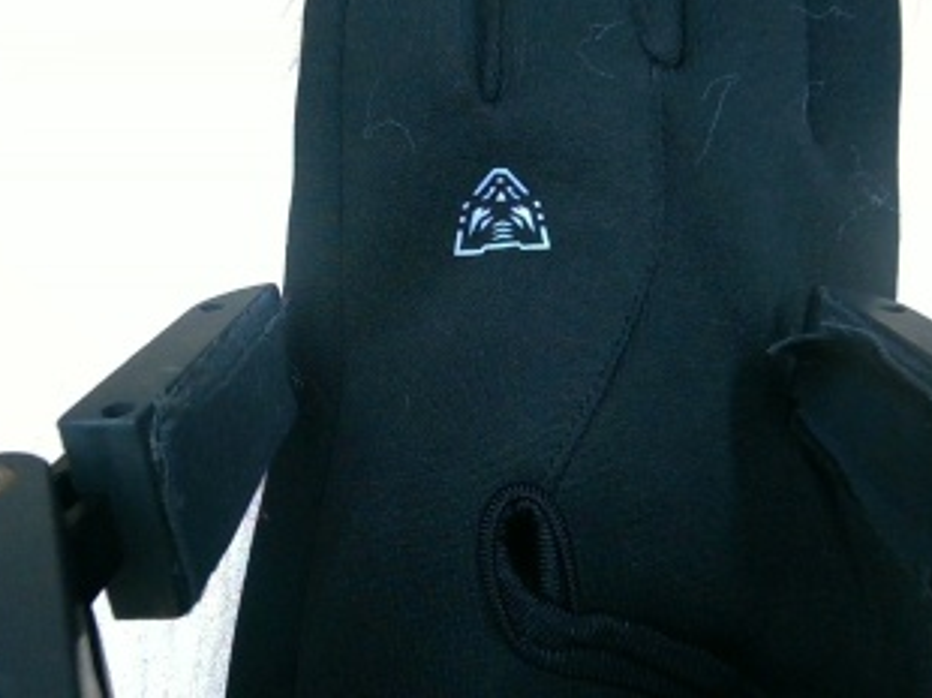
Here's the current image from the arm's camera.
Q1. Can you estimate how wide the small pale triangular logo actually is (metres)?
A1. Somewhere near 0.013 meters.

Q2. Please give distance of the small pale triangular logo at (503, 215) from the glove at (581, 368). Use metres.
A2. That's roughly 0.028 meters.

